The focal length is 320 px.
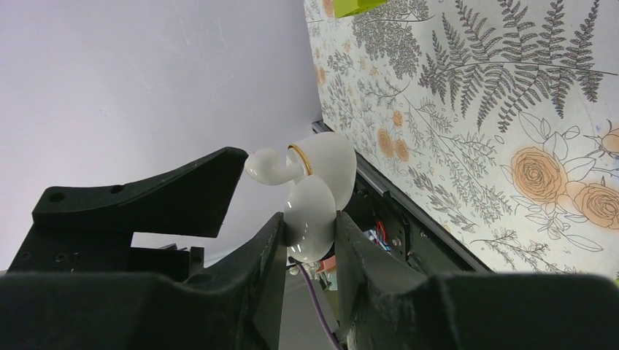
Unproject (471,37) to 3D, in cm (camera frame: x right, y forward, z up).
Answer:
(11.5, 22.6, 10.2)

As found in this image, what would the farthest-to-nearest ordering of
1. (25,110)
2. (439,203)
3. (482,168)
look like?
1. (25,110)
2. (439,203)
3. (482,168)

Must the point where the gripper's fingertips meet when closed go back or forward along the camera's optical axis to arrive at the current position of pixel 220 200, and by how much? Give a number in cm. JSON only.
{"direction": "forward", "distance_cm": 3.1}

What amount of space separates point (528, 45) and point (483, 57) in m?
0.036

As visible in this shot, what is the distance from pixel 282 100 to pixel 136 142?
322mm

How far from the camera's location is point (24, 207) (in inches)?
25.43

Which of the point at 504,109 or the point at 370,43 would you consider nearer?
the point at 504,109

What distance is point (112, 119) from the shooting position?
62.0 cm

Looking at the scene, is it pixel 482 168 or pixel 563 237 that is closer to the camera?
pixel 563 237

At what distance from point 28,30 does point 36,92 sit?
0.344 feet

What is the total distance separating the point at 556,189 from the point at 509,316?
0.218 m

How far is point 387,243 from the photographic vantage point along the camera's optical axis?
492 millimetres

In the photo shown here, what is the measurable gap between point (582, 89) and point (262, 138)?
0.631 metres

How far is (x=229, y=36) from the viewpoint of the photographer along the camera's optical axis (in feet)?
2.020

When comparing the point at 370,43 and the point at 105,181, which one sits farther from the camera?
the point at 105,181

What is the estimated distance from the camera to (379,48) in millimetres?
350

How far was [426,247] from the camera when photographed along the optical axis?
392 mm

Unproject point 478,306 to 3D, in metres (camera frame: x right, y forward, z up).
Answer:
(0.017, 0.032, -0.013)

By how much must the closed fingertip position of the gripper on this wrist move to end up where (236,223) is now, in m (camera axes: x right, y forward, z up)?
(-0.197, 0.671, -0.098)

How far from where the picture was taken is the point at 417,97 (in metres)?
0.313

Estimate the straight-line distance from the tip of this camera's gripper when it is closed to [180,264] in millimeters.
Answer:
110

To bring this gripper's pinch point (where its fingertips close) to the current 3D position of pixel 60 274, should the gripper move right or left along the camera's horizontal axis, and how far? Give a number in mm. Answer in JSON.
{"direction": "left", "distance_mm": 27}

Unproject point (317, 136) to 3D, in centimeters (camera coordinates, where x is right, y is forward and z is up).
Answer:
(0.2, 14.7, 1.9)

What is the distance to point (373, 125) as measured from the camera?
1.418 ft

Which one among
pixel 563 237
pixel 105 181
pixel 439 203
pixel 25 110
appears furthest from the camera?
pixel 105 181

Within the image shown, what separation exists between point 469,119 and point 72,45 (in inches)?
25.43

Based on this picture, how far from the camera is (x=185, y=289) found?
40 mm
